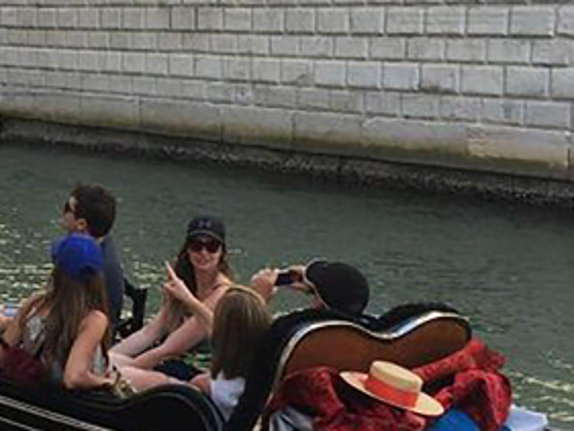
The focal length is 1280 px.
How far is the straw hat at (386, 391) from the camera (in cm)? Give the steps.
Edge pixels: (340, 371), (441, 415)
Physical size ≈ 27.1 cm
Size in the image = √((441 − 340)² + (415 − 371)²) = 110 px
Distance from the camera = focal length × physical size ÷ size in the image = 1280 × 27.1 ÷ 110 = 315.3 cm
